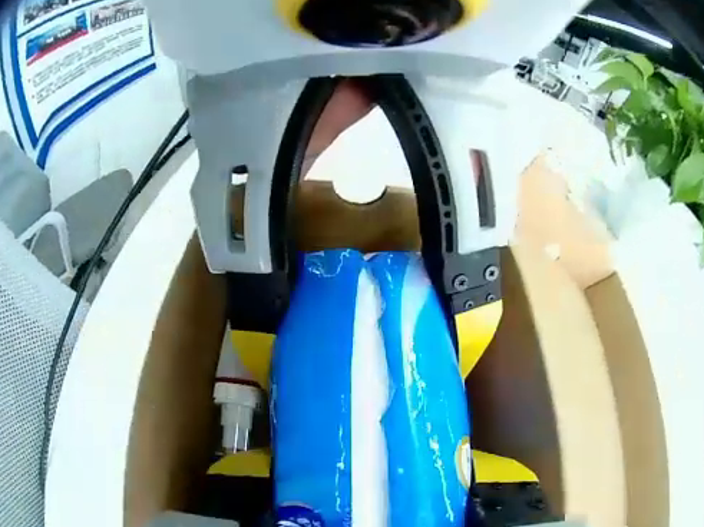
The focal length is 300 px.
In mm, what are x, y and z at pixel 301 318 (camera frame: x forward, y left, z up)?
(96, 16, -18)

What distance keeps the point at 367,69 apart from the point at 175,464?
15.5cm

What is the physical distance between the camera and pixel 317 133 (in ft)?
0.30

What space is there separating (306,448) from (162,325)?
0.244ft

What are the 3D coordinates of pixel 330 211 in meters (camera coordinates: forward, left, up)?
(0.169, 0.012, 0.030)

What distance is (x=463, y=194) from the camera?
0.08m

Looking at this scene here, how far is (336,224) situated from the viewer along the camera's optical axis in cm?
17.5

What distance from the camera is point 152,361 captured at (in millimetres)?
90

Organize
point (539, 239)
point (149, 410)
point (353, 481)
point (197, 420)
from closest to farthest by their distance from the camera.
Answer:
point (353, 481) < point (149, 410) < point (197, 420) < point (539, 239)

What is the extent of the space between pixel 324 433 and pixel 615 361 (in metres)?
0.24

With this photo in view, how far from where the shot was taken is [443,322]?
99mm

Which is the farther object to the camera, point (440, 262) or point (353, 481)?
point (440, 262)

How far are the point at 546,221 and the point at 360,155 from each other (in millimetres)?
242

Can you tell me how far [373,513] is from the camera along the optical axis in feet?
0.18

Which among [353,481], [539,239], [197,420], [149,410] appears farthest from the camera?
[539,239]

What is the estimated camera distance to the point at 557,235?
174 mm

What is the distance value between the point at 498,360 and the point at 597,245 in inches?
5.39

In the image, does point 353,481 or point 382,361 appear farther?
point 382,361

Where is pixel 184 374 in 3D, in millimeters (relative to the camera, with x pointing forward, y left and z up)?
(113, 76, -46)

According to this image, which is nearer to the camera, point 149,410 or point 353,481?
point 353,481

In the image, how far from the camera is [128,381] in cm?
15.9

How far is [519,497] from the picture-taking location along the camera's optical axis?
0.05m
